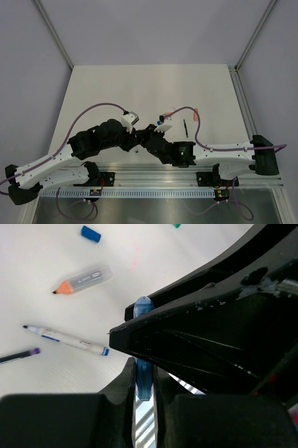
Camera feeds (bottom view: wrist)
The thin blue pen at (143, 387) lies at roughly 12.7 centimetres from the camera.
Looking at the surface at (24, 329) and the surface at (242, 420), what sits nearer the lens is the surface at (242, 420).
The depth of the surface at (177, 306) is 8.4 centimetres.
